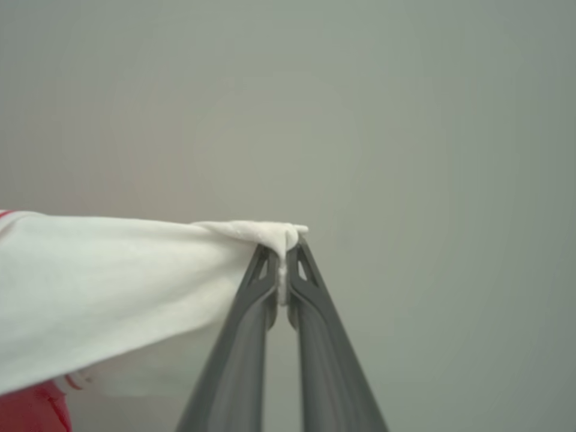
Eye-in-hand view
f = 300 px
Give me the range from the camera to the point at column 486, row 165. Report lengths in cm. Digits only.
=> 29.1
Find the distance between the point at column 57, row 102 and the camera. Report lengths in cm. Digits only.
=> 26.7
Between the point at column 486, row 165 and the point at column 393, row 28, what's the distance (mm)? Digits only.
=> 158
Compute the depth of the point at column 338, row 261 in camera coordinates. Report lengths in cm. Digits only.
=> 25.8
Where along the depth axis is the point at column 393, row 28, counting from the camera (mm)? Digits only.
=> 275
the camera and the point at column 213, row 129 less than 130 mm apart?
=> No.
